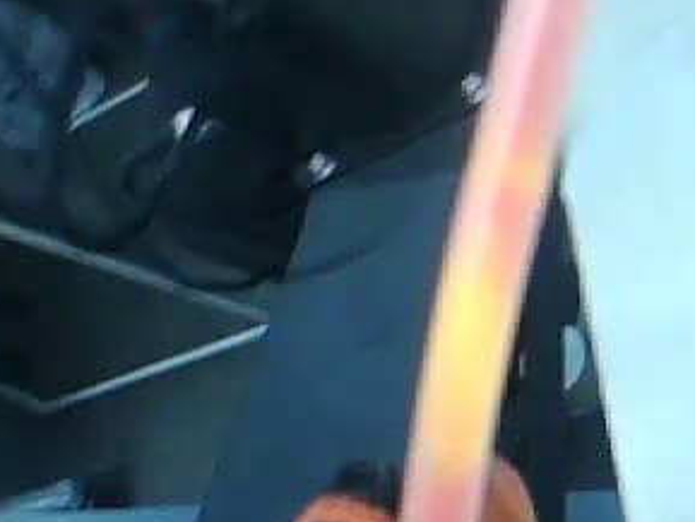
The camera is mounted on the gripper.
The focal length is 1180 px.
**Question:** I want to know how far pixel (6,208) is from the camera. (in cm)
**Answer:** 235.2

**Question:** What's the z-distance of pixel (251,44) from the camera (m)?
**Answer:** 0.386

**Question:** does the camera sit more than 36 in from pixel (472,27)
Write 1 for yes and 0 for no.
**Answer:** 0

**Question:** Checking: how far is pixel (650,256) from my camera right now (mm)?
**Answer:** 368

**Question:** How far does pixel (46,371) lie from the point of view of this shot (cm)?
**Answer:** 202.0

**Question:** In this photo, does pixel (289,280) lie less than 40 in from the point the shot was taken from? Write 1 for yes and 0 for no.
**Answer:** 1

